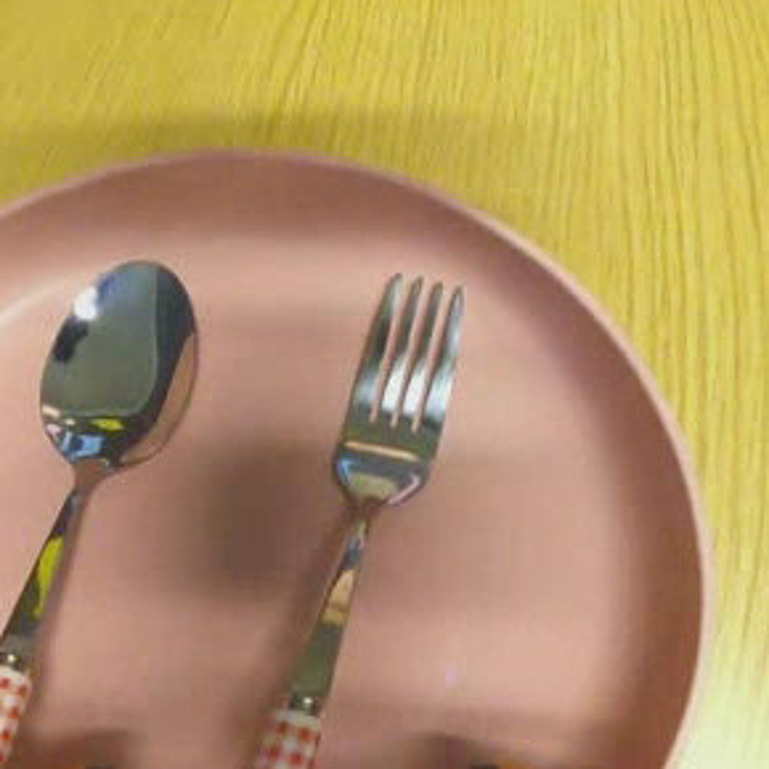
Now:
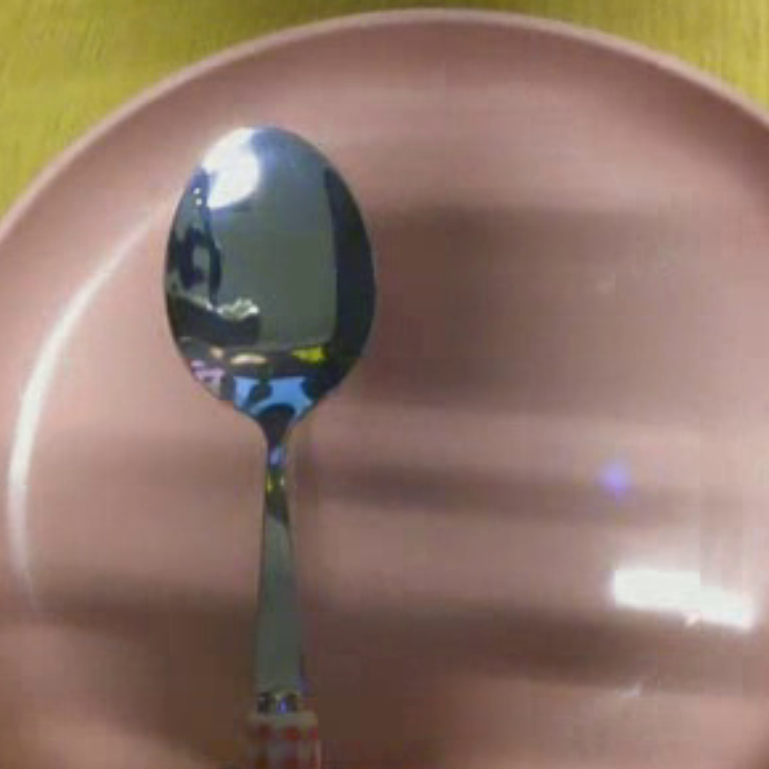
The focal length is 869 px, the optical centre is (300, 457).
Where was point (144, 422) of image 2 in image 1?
out of view
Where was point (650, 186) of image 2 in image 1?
[423, 312]
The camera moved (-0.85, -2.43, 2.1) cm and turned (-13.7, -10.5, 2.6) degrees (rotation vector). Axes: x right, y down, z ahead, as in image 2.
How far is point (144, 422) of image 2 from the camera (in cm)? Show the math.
Same point in image 1: out of view, so can't triangulate
Estimated depth ≈ 18.0 cm
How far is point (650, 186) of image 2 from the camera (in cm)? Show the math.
Same point in image 1: (423, 312)
Lens distortion: too large to triangulate
Estimated depth ≈ 15.0 cm
